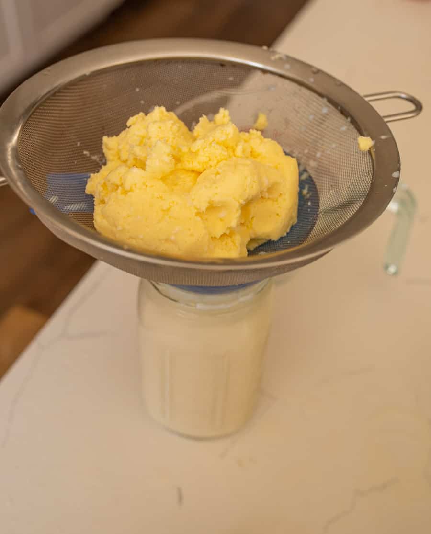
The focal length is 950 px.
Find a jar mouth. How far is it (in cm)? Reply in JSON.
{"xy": [209, 295], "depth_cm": 57.9}
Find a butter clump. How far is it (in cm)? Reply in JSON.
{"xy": [193, 188], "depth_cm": 55.3}
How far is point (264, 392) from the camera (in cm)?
68.7
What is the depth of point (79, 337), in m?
0.704
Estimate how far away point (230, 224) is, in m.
0.551
